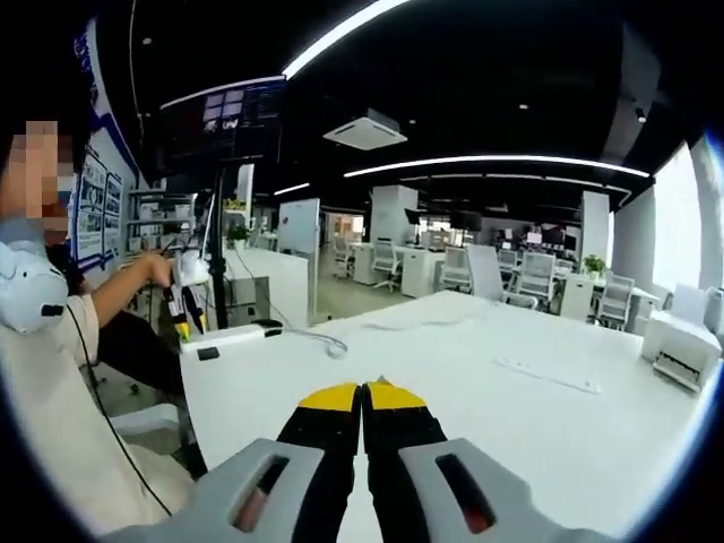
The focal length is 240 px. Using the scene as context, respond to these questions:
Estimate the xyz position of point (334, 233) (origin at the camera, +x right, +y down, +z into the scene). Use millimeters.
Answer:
(-596, -911, 5154)

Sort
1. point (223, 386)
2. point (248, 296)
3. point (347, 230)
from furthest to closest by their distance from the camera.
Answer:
point (347, 230)
point (248, 296)
point (223, 386)

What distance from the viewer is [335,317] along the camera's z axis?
2825 mm

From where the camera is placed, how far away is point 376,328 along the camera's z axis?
67.1 centimetres

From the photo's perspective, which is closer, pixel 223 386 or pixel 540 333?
pixel 223 386

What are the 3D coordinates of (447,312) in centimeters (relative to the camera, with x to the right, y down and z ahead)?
(31.7, 13.9, 83.3)

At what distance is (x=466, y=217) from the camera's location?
3.957 meters

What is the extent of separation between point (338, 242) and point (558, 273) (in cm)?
418.2

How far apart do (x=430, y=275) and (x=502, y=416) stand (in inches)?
144.52

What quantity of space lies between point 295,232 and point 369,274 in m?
2.053

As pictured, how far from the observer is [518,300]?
147.0 cm

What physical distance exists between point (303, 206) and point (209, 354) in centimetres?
236.6

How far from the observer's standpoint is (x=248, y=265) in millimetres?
1825

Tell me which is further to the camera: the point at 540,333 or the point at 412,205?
the point at 412,205

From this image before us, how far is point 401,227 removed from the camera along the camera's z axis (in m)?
5.009

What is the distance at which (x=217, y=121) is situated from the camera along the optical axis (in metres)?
0.627

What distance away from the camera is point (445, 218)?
16.431ft
